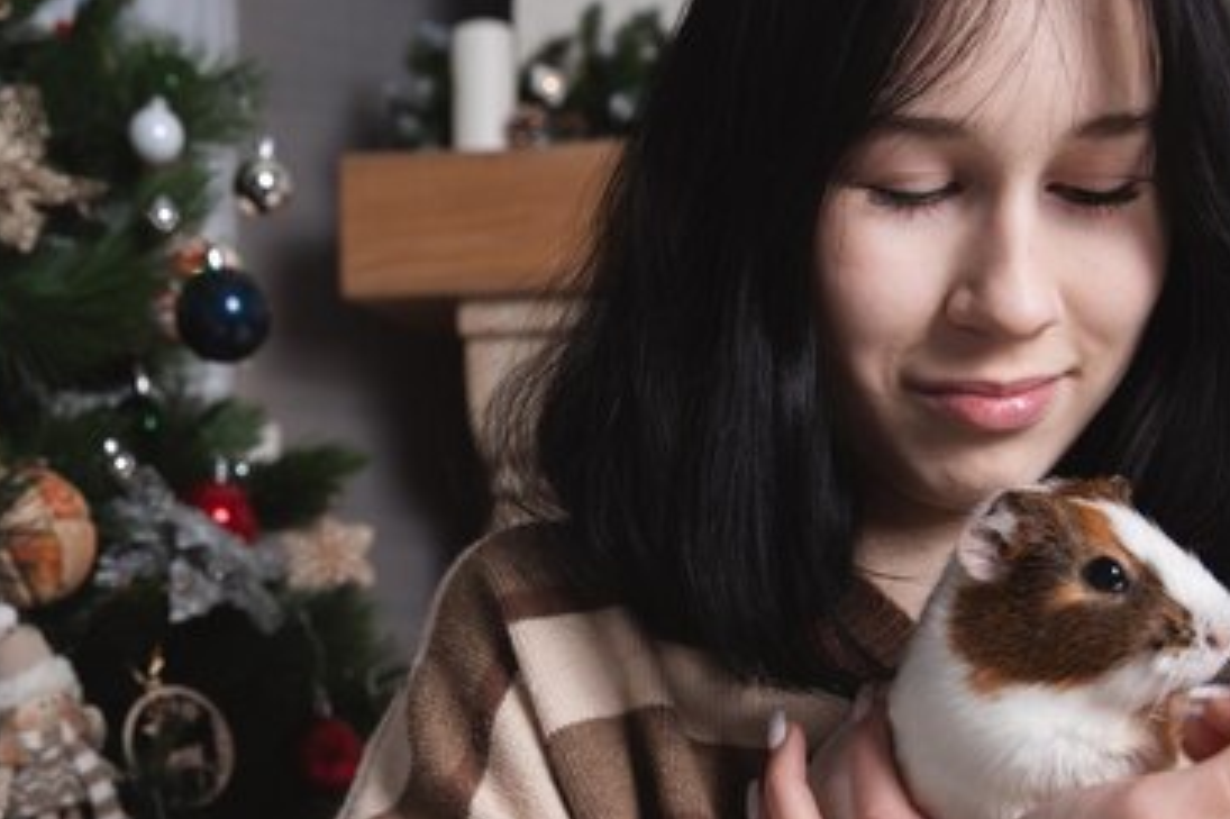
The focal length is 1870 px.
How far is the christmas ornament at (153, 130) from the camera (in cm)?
121.9
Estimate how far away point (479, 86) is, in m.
1.859
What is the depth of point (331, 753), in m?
1.225
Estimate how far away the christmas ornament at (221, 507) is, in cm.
123.6
